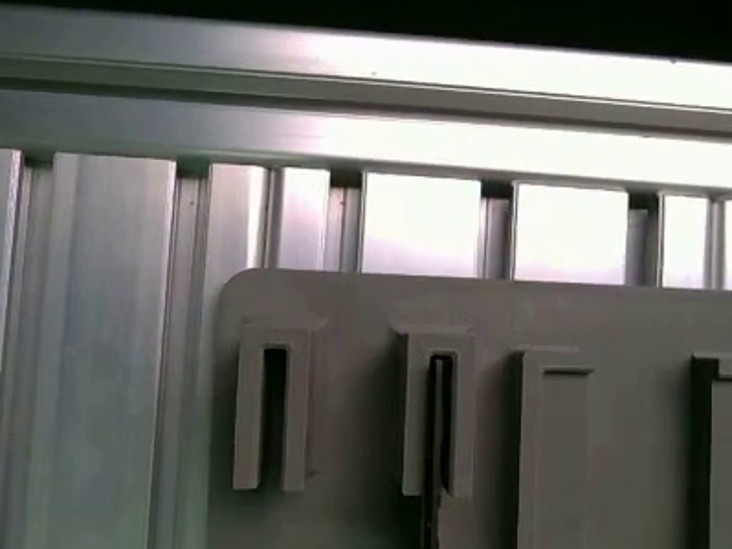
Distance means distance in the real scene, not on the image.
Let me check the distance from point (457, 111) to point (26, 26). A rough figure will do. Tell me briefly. Roughly 4in in a straight line.
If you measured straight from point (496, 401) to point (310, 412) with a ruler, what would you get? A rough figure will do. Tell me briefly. 2in
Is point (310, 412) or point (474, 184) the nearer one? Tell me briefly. That would be point (310, 412).
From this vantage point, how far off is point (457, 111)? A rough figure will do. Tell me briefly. 8in.
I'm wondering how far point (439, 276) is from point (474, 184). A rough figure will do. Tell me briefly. Around 1in.
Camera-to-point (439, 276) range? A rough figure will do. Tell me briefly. I'd estimate 7in.
